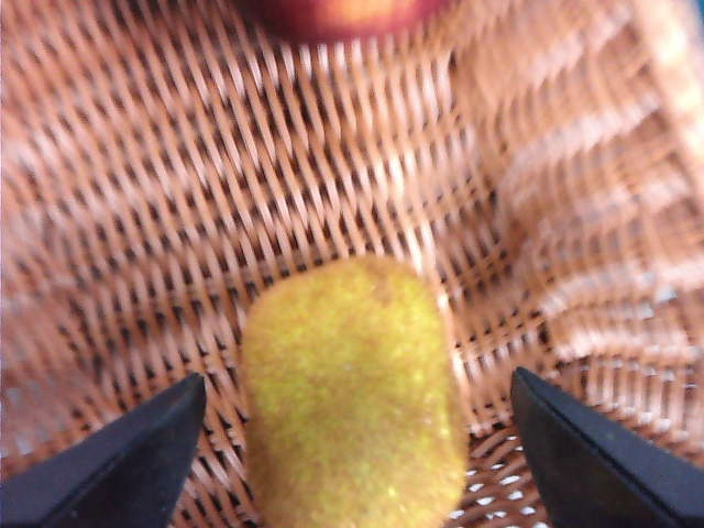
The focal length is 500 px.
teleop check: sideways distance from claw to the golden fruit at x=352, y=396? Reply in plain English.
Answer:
The TCP must translate sideways to align with the golden fruit at x=352, y=396, by 0.3 cm to the left.
